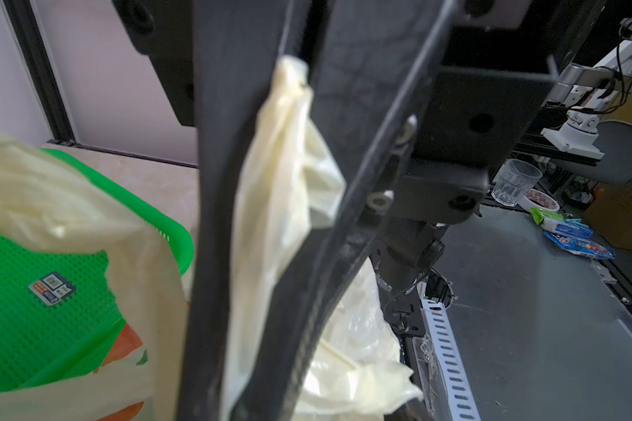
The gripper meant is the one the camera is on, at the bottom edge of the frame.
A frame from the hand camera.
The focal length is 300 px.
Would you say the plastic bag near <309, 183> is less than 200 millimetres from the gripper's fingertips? yes
